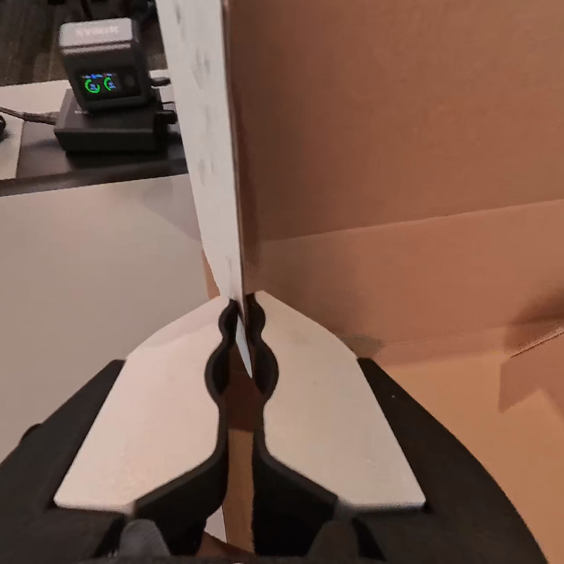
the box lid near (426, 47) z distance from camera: 6 inches
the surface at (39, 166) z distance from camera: 15 inches
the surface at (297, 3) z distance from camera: 5 inches
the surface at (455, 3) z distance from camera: 6 inches
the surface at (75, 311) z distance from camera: 12 inches
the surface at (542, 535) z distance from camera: 9 inches
